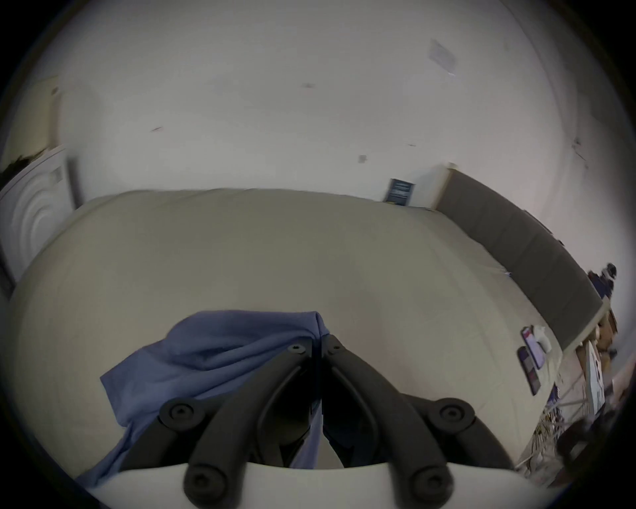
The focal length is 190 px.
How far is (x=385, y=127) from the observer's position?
76.4 cm

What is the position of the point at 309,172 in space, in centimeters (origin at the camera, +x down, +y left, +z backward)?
(-37.3, 3.8, -79.9)

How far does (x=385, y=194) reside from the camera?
955 mm

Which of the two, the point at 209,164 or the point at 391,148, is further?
the point at 391,148

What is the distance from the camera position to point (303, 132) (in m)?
0.70

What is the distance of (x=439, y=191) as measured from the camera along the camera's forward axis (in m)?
1.03

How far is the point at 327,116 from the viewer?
2.248ft

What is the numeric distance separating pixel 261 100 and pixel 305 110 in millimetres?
190

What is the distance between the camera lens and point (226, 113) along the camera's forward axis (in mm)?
571

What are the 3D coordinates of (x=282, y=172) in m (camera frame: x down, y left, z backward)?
(-0.363, 0.159, -0.765)

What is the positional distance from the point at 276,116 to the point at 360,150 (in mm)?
419

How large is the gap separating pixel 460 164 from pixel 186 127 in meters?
1.62

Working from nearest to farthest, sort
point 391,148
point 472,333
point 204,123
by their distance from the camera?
point 472,333, point 204,123, point 391,148

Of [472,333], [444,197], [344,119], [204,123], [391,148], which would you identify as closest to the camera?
[472,333]

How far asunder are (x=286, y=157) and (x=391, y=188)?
1.904 feet

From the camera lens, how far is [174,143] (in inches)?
21.94

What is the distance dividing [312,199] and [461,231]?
837 millimetres

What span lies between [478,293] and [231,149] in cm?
106.9

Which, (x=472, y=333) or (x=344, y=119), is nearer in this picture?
(x=472, y=333)

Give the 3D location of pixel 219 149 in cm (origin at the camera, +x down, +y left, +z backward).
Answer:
(-44.3, 41.3, -64.0)

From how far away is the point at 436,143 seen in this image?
0.86m

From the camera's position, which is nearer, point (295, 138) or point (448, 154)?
point (295, 138)

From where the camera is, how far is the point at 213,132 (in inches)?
23.36
